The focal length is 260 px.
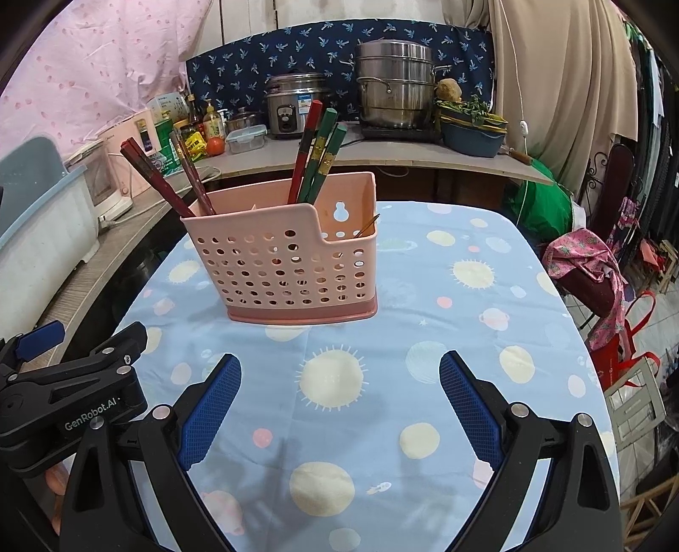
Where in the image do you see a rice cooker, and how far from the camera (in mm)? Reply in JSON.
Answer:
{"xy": [293, 104], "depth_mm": 750}

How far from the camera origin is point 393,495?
6.21 inches

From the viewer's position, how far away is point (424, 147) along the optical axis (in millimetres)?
723

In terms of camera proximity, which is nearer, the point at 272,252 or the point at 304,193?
the point at 304,193

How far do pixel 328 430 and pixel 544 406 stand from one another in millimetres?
218

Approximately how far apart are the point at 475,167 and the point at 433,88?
1.123ft

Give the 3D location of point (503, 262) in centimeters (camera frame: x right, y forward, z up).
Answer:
(24.8, 34.6, 3.5)

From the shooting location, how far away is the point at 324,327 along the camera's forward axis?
286mm

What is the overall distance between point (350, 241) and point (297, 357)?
130mm

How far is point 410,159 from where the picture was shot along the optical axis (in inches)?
24.71

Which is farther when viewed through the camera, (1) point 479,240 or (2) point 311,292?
(1) point 479,240

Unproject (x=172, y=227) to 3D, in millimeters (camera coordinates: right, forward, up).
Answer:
(-499, 653, 172)

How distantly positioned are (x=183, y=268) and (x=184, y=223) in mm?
221

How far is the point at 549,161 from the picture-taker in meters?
0.902

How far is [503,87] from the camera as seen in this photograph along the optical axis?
71.3cm

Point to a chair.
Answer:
(593, 293)

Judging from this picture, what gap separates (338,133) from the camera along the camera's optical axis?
0.478 feet

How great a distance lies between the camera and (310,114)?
14.6 centimetres

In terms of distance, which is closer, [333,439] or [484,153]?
[333,439]
